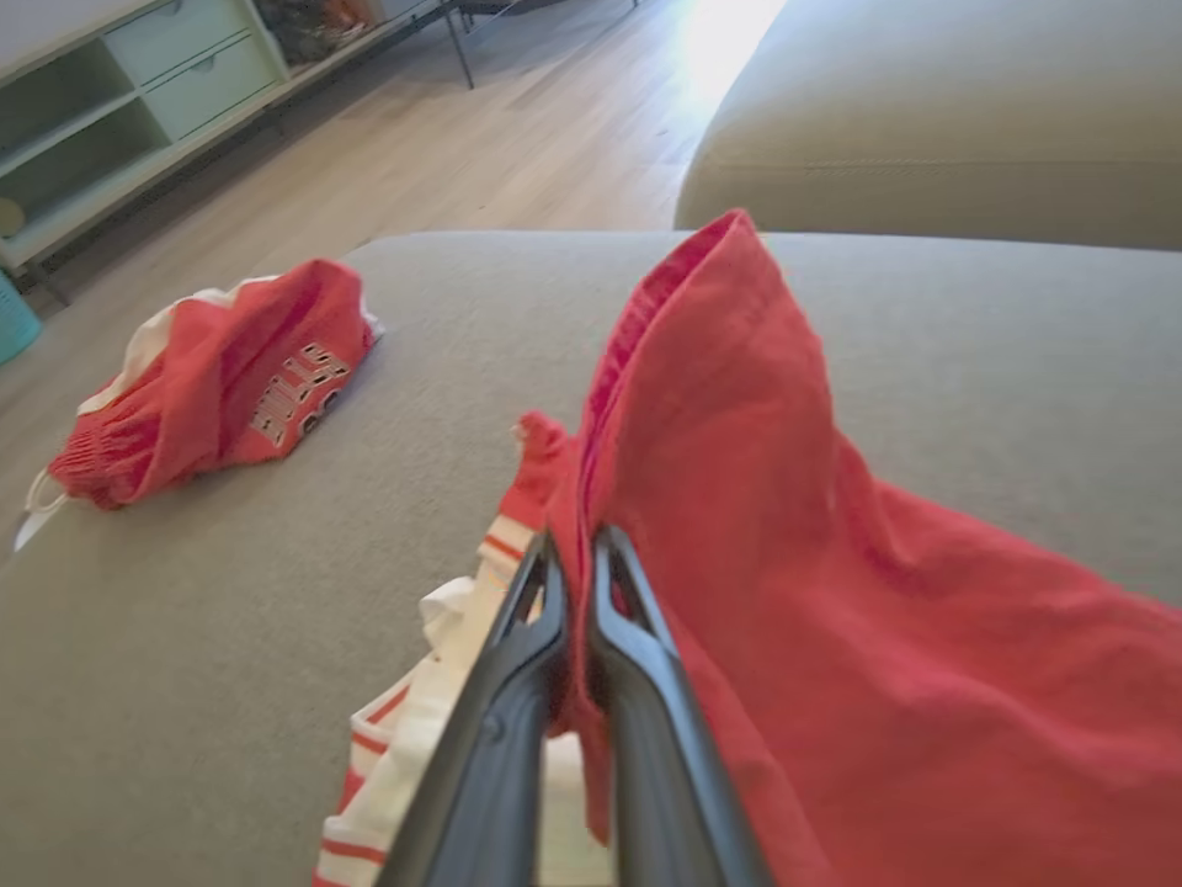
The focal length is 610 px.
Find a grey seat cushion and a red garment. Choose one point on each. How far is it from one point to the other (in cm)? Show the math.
Grey seat cushion: pixel (1095, 392), depth ≈ 22.3 cm
Red garment: pixel (257, 349), depth ≈ 33.1 cm
Difference across the image ≈ 37.0 cm
Depth difference = 33.1 - 22.3 = 10.8 cm
Total distance = √(difference across the image² + depth difference²) = √(37.0² + 10.8²) = 38.5 cm
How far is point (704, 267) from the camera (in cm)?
13.5
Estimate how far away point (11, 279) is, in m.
1.665
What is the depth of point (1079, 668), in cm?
15.4
